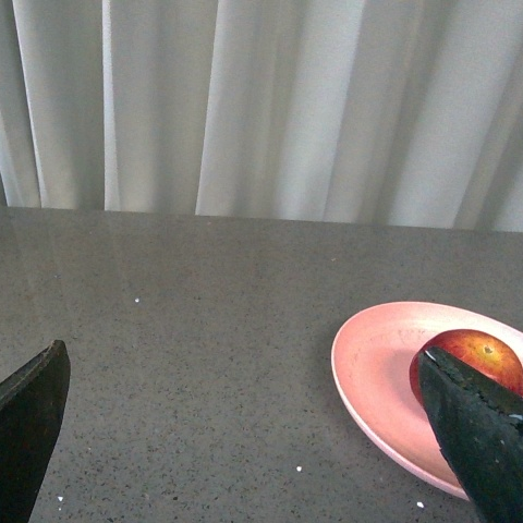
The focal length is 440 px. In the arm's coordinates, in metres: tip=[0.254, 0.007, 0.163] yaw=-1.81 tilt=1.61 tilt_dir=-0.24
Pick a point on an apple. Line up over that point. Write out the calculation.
Apple: at (479, 349)
Where the gripper would land: below the picture
Offset right in the picture ≈ 0.219 m
Offset up in the picture ≈ 0.192 m
Picture right, in the arm's axes = (cos(yaw), sin(yaw)) = (cos(-1.81), sin(-1.81)) = (-0.237, -0.972)
Picture up, in the arm's axes = (-sin(yaw), cos(yaw)) = (0.972, -0.237)
Move = offset right × picture right + offset up × picture up = 0.219 × (-0.237, -0.972) + 0.192 × (0.972, -0.237) = (0.135, -0.258) m
Goal = tip + move = (0.254, 0.007) + (0.135, -0.258) = (0.389, -0.251) m
Length of the move = √(0.135² + (-0.258)²) = 0.291 m
Lined up to begin with (within 0.02 m)? 0.291 ≥ 0.02, so no
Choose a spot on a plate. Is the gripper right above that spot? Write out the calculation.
Plate: at (376, 343)
Where the gripper would land: below the picture
Offset right in the picture ≈ 0.183 m
Offset up in the picture ≈ 0.283 m
Picture right, in the arm's axes = (cos(yaw), sin(yaw)) = (cos(-1.81), sin(-1.81)) = (-0.237, -0.972)
Picture up, in the arm's axes = (-sin(yaw), cos(yaw)) = (0.972, -0.237)
Move = offset right × picture right + offset up × picture up = 0.183 × (-0.237, -0.972) + 0.283 × (0.972, -0.237) = (0.232, -0.245) m
Goal = tip + move = (0.254, 0.007) + (0.232, -0.245) = (0.486, -0.238) m
Length of the move = √(0.232² + (-0.245)²) = 0.337 m
Lined up (within 0.02 m)? 0.337 ≥ 0.02, so no
